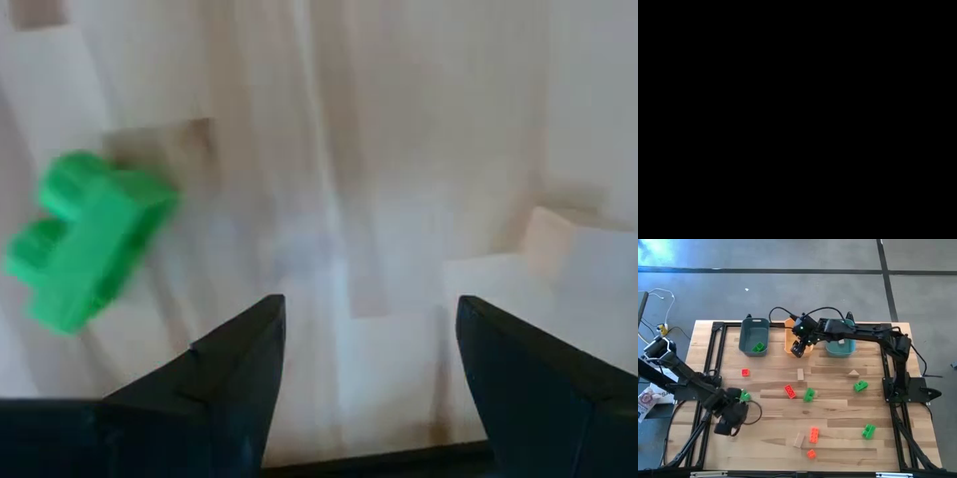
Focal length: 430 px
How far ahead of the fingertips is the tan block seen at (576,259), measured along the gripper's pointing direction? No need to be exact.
8 centimeters
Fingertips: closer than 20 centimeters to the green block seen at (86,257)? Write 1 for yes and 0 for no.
1
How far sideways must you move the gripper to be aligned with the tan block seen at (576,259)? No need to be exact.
right: 10 centimeters
